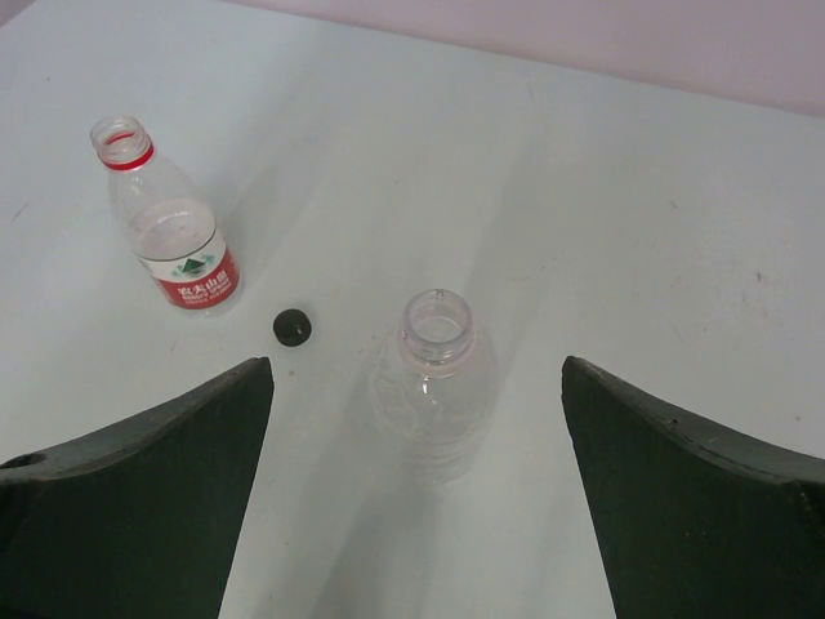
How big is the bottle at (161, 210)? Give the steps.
Real size ~ 15.5 cm
Edge pixels: (113, 117), (212, 307)
Size in pixels = sqrt((212 - 113)**2 + (307 - 117)**2) = 214 px
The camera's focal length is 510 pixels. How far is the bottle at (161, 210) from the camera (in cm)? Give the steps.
Distance = focal length * real size / size in pixels = 510 * 15.5 / 214 = 36.9 cm
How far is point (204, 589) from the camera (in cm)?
10.4
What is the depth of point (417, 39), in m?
0.613
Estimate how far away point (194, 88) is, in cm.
57.7
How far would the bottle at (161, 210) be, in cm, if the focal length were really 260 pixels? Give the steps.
Distance = focal length * real size / size in pixels = 260 * 15.5 / 214 = 18.8 cm
